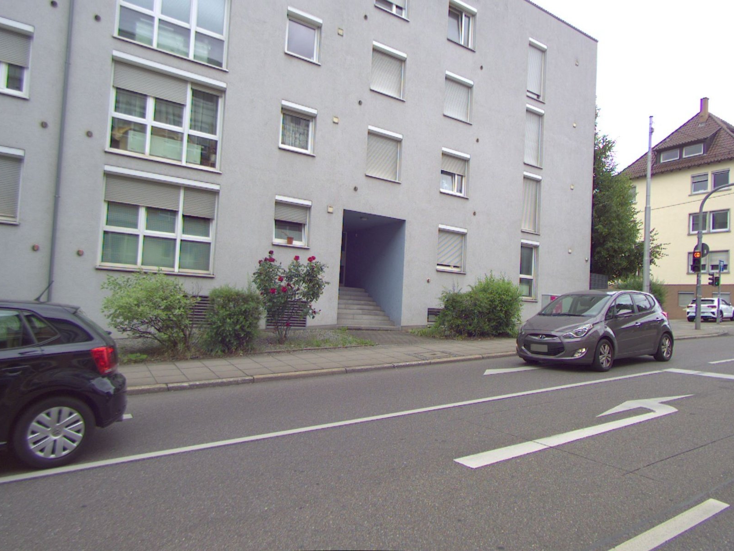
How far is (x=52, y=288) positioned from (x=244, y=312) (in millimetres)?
4519

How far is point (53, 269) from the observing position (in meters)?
10.2

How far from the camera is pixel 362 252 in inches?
700

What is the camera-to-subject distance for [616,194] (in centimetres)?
2251

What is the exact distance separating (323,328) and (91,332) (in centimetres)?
900

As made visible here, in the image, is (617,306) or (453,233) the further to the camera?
(453,233)

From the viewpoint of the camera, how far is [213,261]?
1211cm

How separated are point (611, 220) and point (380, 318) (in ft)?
43.9

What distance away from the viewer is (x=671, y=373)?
27.4ft

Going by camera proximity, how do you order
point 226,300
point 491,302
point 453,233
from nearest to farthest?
point 226,300
point 491,302
point 453,233

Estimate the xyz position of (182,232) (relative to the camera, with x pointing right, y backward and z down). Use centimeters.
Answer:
(-494, -1190, -111)

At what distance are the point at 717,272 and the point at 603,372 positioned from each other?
108 feet

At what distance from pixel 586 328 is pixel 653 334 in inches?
95.1

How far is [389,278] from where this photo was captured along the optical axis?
1606 centimetres

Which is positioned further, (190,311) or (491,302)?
(491,302)

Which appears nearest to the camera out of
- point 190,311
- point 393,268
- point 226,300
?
point 226,300

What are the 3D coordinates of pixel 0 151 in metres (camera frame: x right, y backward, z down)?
(-8.09, -9.70, -2.63)

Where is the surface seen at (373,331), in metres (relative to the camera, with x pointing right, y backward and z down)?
(0.19, -13.52, 1.60)

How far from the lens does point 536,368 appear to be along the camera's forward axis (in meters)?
8.86

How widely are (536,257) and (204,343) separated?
579 inches

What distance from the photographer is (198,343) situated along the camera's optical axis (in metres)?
9.53

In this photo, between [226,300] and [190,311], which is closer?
[226,300]

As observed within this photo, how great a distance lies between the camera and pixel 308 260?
1365 cm
